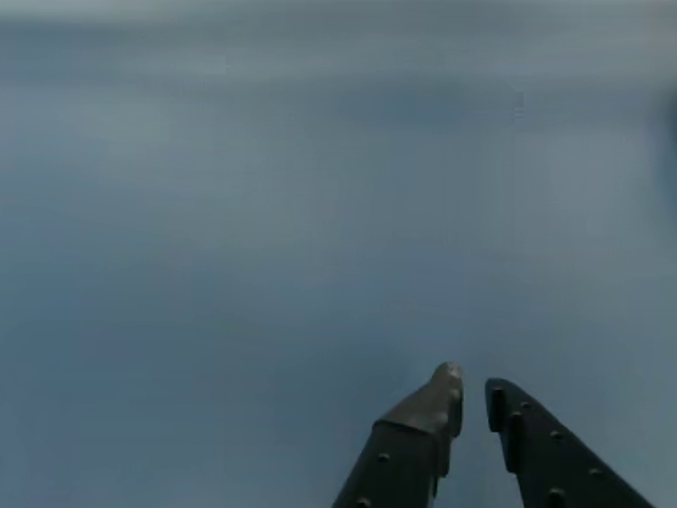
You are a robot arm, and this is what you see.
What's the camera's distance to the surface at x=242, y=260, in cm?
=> About 22.8 centimetres.
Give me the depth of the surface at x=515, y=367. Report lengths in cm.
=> About 19.2 centimetres.
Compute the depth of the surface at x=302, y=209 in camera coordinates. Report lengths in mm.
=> About 234 millimetres.
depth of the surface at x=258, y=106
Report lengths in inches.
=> About 10.3 inches.
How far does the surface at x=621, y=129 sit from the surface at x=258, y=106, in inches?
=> About 8.4 inches.
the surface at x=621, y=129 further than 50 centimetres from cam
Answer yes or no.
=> No.
